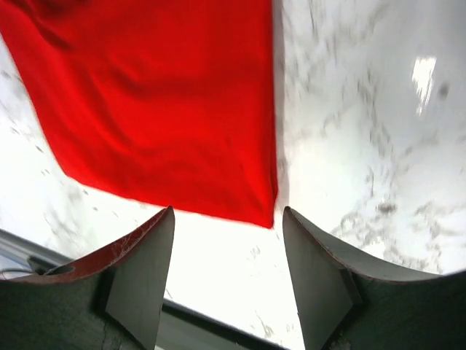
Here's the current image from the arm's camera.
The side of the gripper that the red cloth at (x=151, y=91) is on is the left.
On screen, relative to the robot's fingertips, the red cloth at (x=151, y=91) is higher.
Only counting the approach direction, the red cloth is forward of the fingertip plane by 0.119 m.
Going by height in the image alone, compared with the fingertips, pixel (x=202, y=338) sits lower.
